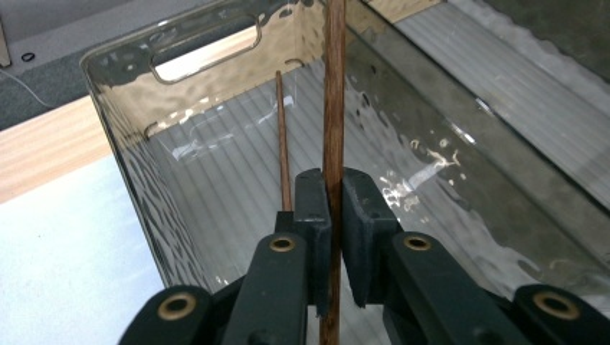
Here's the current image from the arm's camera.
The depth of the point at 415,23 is 30cm.
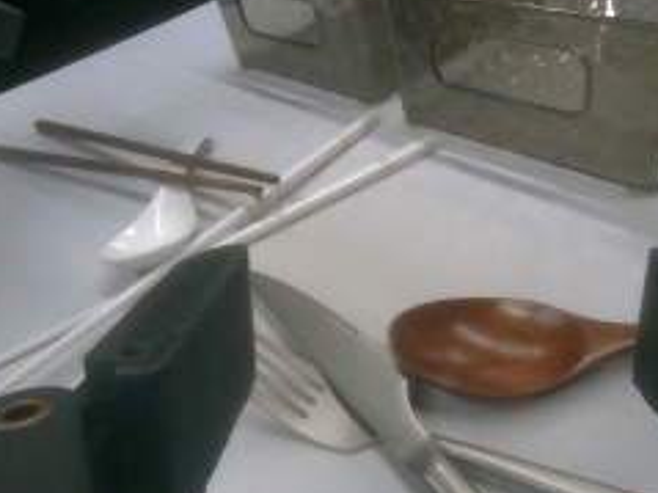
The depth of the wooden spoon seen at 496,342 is 19cm.
